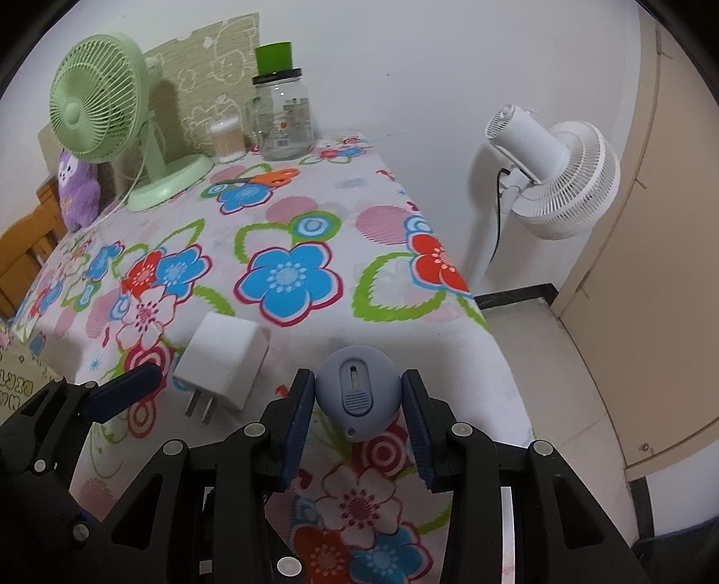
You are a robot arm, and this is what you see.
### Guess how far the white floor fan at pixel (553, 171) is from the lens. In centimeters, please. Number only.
36.9

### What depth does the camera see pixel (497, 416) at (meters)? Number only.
0.127

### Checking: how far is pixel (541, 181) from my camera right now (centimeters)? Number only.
40.4

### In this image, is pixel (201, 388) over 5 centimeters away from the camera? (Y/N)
Y

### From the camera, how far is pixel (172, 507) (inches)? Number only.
1.6

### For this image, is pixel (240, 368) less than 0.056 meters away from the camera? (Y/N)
N

